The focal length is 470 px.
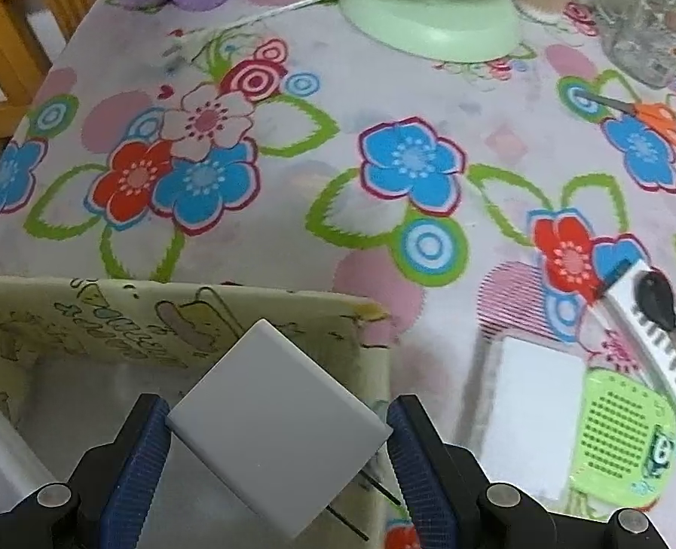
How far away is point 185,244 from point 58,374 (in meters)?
0.109

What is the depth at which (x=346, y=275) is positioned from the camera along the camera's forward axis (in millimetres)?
265

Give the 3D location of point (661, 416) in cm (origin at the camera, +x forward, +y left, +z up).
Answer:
(22.7, -20.4, -8.4)

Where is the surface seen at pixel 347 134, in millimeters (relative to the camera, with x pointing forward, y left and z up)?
(312, -8, 97)

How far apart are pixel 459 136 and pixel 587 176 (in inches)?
4.11

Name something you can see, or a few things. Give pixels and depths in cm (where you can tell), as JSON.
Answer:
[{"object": "plain grey charger", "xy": [279, 428], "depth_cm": 10.7}, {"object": "white power strip", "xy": [667, 360], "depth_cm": 23.2}, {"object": "flowered tablecloth", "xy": [433, 104], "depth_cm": 32.9}, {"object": "green perforated gadget", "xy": [625, 435], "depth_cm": 22.4}, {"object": "white flat block", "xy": [535, 413], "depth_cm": 20.8}, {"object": "glass jar", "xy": [659, 13]}]

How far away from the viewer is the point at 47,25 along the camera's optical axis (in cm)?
46.7

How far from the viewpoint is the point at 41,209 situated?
0.914 ft

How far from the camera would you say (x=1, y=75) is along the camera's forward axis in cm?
50.3

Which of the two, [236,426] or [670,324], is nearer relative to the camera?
[236,426]

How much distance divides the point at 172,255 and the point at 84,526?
0.726 feet

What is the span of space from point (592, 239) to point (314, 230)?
0.626ft

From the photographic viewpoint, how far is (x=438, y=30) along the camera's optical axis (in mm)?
346

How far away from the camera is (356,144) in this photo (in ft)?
1.010

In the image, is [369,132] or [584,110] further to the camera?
[584,110]

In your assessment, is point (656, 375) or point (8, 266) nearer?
point (656, 375)

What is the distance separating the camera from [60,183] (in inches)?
11.37

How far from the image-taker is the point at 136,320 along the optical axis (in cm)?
16.8
